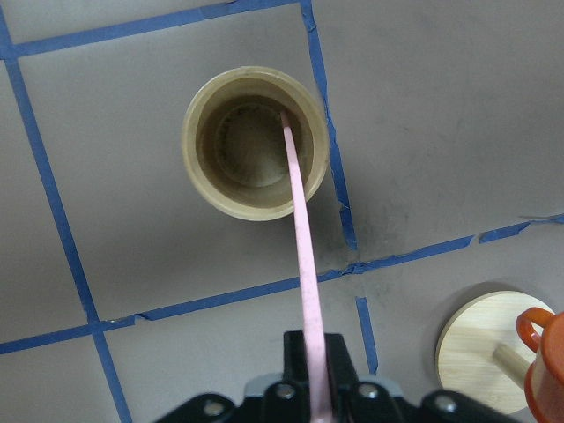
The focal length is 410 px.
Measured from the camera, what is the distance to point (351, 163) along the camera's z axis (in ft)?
1.171

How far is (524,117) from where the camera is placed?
1.188 ft

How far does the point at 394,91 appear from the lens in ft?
1.146

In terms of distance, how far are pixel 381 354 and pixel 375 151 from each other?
19.4 cm

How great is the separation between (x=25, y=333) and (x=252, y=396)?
33.1 cm

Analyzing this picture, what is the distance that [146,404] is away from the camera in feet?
1.247

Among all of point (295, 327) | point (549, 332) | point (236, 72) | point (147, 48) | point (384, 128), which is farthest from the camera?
point (295, 327)

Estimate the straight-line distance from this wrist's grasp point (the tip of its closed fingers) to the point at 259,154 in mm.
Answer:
177

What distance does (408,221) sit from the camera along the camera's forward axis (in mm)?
370

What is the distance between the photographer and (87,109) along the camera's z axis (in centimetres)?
33.2

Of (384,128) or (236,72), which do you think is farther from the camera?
(384,128)

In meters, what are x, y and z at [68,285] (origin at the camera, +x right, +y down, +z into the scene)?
(-0.191, 0.067, 0.355)

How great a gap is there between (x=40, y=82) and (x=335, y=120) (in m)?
0.242

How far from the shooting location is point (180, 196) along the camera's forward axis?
350 millimetres

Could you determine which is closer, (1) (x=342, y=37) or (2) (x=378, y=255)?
(1) (x=342, y=37)

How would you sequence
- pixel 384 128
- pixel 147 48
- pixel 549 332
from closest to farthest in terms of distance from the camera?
pixel 549 332, pixel 147 48, pixel 384 128

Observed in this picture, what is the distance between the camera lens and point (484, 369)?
38.8cm

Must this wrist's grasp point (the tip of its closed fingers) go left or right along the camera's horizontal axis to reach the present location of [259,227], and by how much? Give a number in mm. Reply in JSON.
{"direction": "left", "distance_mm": 35}

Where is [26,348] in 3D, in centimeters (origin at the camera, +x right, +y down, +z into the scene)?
(-23.2, 12.5, 36.2)

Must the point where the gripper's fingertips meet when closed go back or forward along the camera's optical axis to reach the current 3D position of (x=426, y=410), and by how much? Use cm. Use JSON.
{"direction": "back", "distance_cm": 5.5}

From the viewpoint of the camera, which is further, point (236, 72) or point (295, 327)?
point (295, 327)

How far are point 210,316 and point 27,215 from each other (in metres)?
0.177

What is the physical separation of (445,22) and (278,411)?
345 mm

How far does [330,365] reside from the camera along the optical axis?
0.132 metres

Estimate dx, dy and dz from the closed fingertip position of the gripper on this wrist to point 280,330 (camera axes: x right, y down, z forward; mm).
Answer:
(-17, 53, 219)

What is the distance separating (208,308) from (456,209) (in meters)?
0.244

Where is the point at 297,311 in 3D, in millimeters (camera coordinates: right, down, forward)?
(10, 95, 377)
